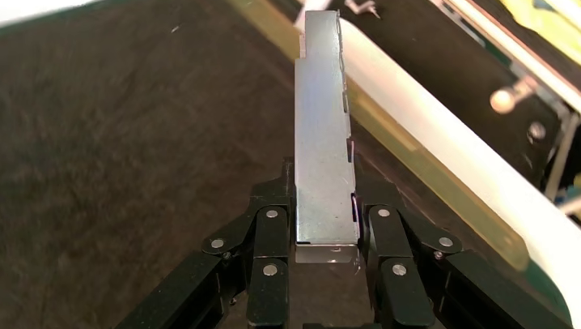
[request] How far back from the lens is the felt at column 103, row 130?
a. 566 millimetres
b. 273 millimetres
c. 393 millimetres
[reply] b
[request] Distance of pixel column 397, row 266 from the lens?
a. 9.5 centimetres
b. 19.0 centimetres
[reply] a
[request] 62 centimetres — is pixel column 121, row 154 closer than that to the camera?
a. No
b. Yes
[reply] b
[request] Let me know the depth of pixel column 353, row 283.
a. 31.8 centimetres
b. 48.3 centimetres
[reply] a
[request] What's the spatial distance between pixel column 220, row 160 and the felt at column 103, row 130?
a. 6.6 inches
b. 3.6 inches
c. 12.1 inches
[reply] b
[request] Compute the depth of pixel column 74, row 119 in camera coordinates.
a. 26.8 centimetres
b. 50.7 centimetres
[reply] a
